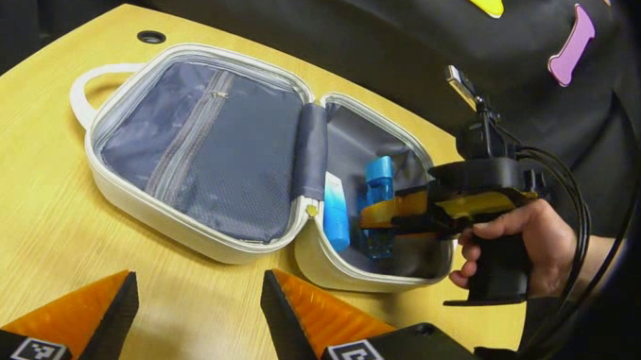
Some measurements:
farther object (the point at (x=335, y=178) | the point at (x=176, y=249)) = point at (x=335, y=178)
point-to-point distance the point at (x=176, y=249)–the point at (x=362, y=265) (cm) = 20.6
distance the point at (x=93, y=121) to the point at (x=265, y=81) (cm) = 25.8
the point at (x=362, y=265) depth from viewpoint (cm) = 33.7
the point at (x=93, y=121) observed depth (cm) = 18.3
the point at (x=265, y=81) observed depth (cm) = 39.5
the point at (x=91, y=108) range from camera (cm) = 21.4
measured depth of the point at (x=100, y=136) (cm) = 20.0
